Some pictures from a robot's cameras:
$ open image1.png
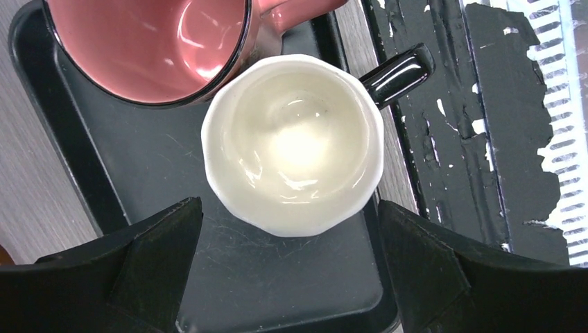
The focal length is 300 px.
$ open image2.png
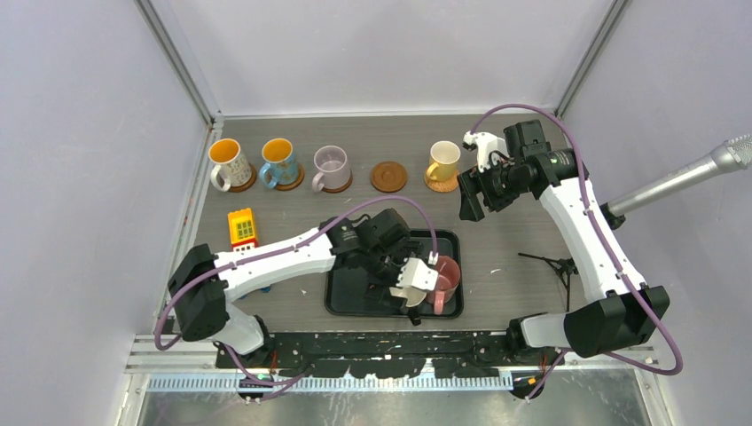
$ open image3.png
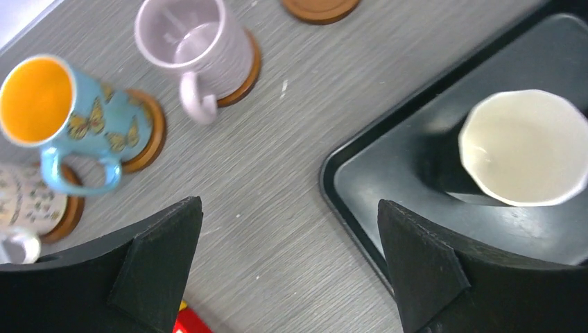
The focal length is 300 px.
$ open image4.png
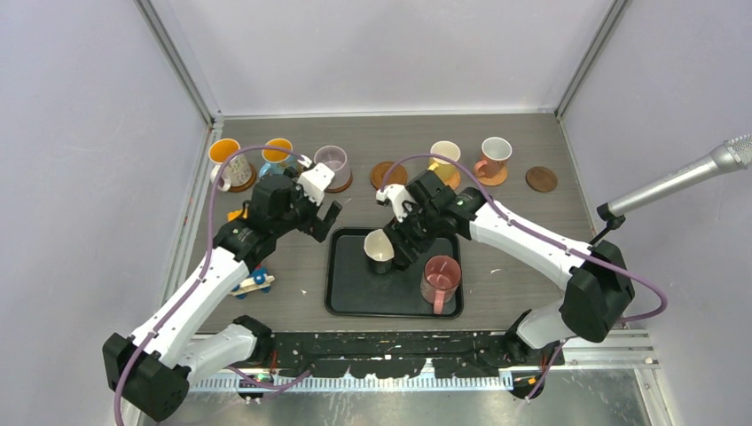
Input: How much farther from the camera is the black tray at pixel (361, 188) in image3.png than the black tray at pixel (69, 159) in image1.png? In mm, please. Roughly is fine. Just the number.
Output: 85
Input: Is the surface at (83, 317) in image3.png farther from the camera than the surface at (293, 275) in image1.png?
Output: No.
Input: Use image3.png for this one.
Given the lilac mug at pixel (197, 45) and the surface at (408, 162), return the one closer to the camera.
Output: surface at (408, 162)
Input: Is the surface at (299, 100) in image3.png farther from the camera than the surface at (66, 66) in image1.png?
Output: Yes.
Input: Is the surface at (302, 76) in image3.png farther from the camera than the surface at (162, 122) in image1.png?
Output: Yes.
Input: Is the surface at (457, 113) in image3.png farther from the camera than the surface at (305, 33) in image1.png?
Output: Yes.
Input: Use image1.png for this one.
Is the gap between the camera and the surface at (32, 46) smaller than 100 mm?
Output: No.
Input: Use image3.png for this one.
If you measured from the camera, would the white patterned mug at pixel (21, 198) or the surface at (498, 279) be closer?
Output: surface at (498, 279)
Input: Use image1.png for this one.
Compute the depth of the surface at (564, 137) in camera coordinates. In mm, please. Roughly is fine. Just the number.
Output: 228
